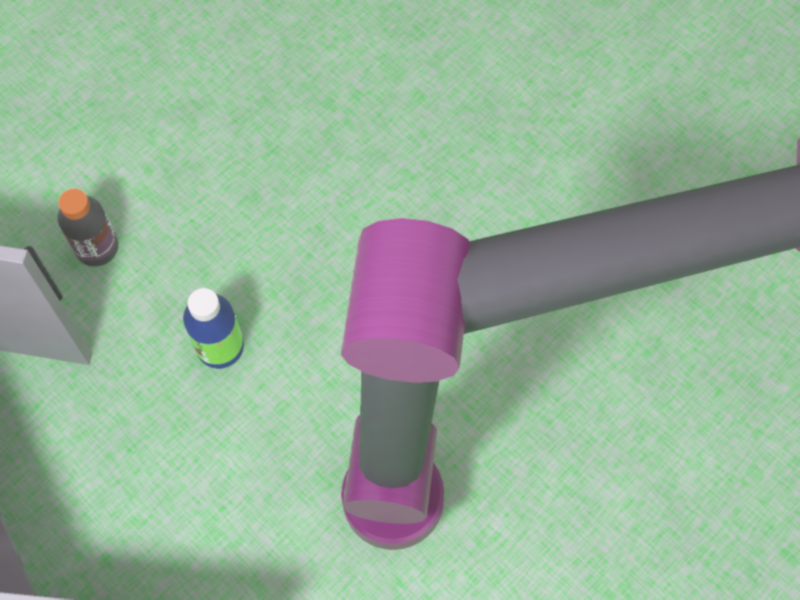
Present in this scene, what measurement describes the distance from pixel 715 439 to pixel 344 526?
397 mm

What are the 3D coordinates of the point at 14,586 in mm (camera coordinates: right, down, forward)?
(-385, 286, 1356)

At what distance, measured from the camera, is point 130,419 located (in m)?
1.442

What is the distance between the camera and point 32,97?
5.261ft

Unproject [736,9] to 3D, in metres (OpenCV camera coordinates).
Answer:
(0.404, -0.349, 1.632)

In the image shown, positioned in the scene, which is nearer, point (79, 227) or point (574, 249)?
point (574, 249)

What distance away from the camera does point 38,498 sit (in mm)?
1410

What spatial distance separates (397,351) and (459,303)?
5.3cm

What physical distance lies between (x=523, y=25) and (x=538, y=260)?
0.773 meters

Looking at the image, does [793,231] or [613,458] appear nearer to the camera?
[793,231]

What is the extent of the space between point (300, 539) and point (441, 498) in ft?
0.497

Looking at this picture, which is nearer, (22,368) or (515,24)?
(22,368)

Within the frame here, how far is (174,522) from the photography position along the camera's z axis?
4.582 ft

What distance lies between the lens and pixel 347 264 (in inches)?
59.39

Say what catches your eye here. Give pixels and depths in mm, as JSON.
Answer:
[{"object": "bottle", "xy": [87, 228], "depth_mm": 1440}]

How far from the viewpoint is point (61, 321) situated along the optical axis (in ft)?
4.439

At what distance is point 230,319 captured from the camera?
1.390 meters

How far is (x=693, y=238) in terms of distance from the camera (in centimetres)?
96.4
